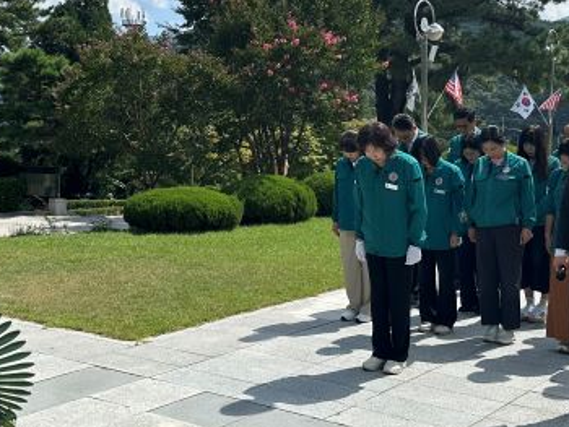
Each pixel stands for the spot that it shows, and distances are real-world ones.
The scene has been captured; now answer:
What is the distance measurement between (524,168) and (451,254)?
1.01m

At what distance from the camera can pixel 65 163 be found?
95.8 feet

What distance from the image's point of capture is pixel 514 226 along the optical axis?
7678mm

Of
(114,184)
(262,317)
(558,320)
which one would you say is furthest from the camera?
(114,184)

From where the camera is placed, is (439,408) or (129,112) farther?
(129,112)

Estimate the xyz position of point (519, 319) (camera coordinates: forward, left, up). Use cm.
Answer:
(779, -198, -88)

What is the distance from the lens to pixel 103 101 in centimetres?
2046

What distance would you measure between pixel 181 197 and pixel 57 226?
431 centimetres

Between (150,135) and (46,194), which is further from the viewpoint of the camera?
(46,194)

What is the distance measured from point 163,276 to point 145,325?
9.41 ft

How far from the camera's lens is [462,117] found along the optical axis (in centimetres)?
922

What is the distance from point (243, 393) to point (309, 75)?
15290 millimetres

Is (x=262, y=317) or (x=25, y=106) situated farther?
(x=25, y=106)

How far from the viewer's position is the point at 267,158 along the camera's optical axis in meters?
22.6

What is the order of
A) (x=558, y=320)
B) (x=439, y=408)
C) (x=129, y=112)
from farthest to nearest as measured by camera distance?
(x=129, y=112) → (x=558, y=320) → (x=439, y=408)

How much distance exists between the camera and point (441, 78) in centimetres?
3339

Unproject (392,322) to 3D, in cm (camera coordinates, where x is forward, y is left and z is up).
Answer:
(666, -78, -78)

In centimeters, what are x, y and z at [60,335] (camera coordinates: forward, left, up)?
(799, 193, -104)

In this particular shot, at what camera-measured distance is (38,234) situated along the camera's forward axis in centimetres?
1678

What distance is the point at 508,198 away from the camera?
7638 millimetres

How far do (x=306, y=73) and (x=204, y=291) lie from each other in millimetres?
11502

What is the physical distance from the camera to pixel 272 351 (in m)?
7.40

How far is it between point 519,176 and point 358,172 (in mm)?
1640
